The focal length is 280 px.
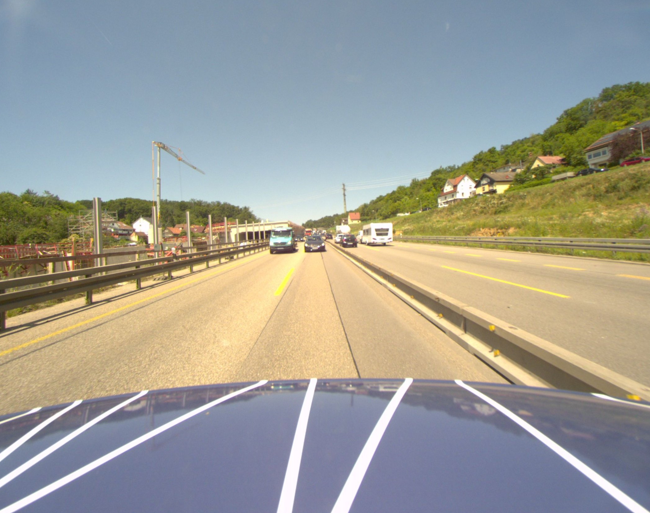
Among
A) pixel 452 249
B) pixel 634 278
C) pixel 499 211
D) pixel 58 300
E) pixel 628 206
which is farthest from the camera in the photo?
pixel 499 211

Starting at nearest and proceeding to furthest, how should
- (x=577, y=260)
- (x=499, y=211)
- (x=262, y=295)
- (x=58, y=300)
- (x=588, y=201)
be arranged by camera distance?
1. (x=58, y=300)
2. (x=262, y=295)
3. (x=577, y=260)
4. (x=588, y=201)
5. (x=499, y=211)

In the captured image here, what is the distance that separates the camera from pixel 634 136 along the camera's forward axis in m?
50.6

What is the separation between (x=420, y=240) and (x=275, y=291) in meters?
29.6

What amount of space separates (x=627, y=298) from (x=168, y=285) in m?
13.2

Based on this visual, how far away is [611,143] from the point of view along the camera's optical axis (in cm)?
5728

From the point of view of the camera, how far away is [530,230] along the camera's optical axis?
24230mm

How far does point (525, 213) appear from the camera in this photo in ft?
148

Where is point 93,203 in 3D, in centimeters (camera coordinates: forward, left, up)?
(1324, 1139, 259)

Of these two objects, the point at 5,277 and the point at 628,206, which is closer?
the point at 5,277

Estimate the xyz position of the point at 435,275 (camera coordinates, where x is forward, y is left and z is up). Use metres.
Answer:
(10.47, -3.96, -0.68)

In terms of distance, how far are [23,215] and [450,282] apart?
368 ft

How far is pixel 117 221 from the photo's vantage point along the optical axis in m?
53.3

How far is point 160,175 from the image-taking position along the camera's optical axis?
244ft

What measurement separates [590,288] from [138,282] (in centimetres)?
1278

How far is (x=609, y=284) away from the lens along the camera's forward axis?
8.31m

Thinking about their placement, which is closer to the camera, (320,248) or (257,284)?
(257,284)

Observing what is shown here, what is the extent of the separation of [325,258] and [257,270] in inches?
242

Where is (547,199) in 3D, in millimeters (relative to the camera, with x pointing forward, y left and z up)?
(44414, -34166, 8854)

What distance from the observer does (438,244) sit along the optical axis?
29.9 meters

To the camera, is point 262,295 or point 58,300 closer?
point 58,300

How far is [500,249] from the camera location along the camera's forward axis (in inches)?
812

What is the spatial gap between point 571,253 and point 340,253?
43.8ft
